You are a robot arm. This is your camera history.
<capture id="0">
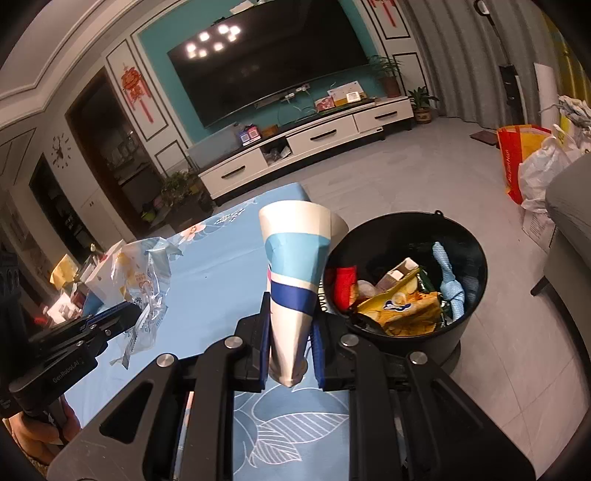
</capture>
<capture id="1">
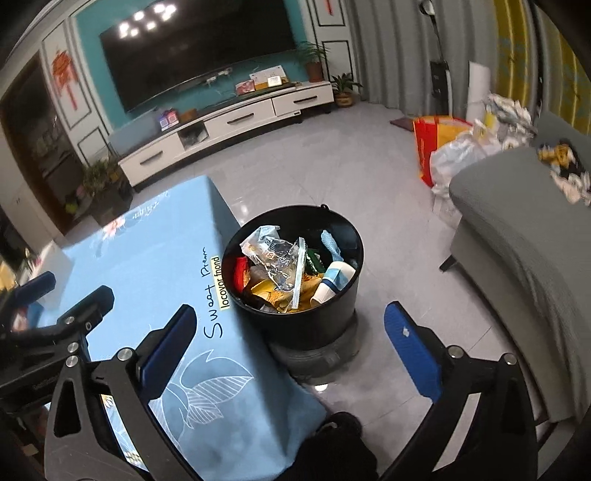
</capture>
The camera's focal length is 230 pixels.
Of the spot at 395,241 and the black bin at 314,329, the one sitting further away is the spot at 395,241.
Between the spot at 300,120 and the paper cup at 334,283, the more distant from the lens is the spot at 300,120.
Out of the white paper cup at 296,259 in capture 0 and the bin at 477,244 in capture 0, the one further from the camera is the bin.
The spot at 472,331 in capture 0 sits 18.1 inches from the camera.
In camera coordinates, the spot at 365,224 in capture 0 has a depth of 13.8 inches.
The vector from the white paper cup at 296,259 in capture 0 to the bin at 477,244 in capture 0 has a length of 10.5 inches.
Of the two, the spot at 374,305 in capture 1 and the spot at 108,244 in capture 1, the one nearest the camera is the spot at 108,244 in capture 1.
